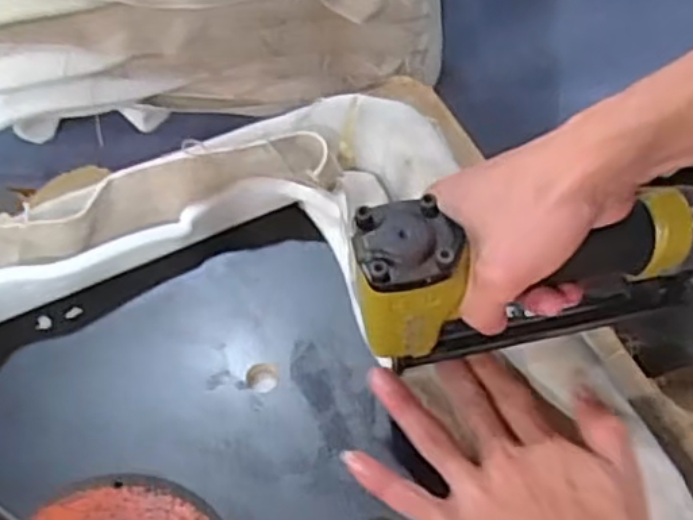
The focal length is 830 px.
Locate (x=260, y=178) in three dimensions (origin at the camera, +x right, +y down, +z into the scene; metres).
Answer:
(-0.056, -0.052, 0.539)

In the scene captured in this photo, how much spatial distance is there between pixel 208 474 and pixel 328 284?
146 mm

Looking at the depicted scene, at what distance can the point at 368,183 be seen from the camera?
560mm

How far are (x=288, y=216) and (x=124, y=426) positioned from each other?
179 mm

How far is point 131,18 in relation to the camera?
2.809ft

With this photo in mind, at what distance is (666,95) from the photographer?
14.10 inches

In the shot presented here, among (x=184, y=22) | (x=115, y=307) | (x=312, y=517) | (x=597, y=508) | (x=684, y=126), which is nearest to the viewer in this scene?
(x=684, y=126)

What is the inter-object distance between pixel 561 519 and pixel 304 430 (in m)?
0.159

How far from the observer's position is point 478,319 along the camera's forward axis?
1.323ft

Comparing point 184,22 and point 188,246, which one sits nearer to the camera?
point 188,246

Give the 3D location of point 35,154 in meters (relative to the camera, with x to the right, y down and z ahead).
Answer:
(-0.394, -0.132, 1.058)

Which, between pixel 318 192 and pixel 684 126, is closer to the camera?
pixel 684 126

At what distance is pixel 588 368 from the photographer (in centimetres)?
48.2

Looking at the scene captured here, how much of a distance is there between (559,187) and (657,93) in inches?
2.20

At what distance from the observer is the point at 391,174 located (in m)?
0.576

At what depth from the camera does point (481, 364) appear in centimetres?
48.5

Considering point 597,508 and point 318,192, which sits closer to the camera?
point 597,508

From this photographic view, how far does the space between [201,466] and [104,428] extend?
0.065m

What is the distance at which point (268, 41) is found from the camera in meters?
0.936

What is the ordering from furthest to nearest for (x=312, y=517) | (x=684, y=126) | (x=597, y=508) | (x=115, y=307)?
(x=115, y=307) → (x=312, y=517) → (x=597, y=508) → (x=684, y=126)

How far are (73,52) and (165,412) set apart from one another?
1.799 ft

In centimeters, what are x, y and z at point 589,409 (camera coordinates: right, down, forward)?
(13.0, 8.1, 44.1)

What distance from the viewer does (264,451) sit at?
18.83 inches
